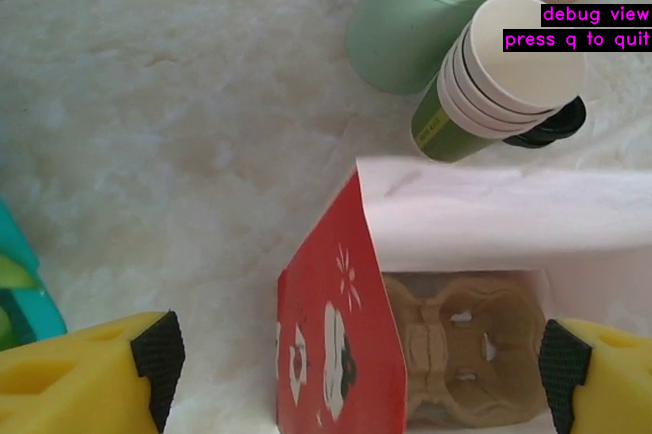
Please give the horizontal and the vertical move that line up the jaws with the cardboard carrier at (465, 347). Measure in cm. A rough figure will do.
right: 9 / down: 22
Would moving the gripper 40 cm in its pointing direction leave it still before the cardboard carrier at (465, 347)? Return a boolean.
False
